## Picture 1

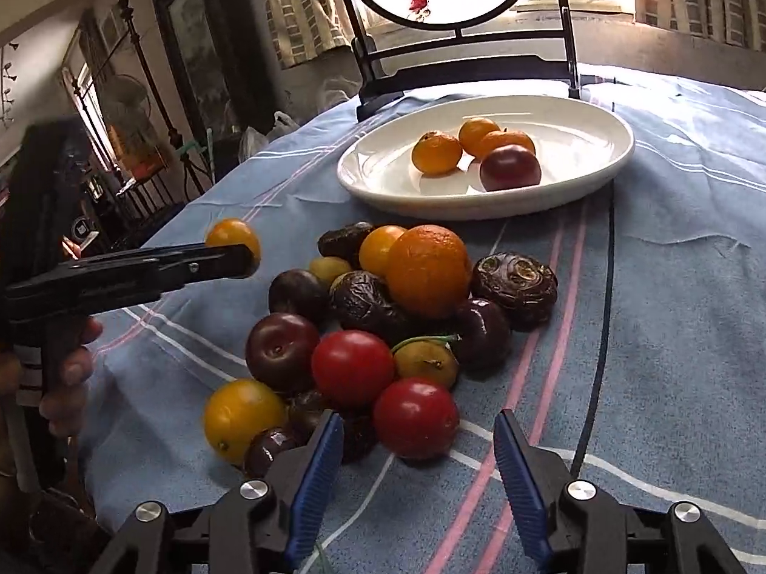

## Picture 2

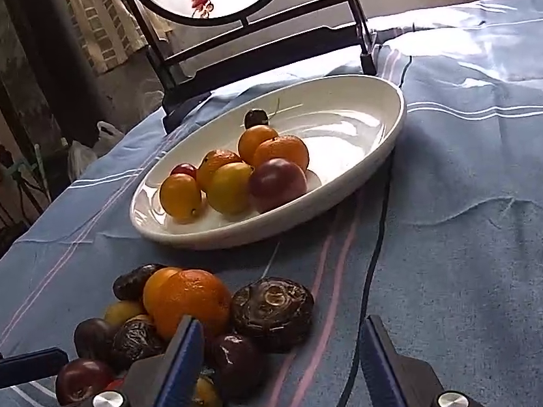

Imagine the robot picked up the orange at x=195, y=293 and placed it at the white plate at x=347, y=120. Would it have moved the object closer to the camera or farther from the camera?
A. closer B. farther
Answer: B.
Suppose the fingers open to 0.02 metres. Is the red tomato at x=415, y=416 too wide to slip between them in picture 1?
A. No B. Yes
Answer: B.
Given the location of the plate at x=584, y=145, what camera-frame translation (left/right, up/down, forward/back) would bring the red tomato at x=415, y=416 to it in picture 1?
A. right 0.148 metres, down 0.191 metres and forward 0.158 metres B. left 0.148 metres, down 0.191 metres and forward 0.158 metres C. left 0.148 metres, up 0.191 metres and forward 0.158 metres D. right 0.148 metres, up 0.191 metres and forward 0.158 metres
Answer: D.
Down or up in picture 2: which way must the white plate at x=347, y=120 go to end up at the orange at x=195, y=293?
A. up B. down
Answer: B.
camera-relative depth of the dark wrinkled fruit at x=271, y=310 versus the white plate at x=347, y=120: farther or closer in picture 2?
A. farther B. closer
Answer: B.
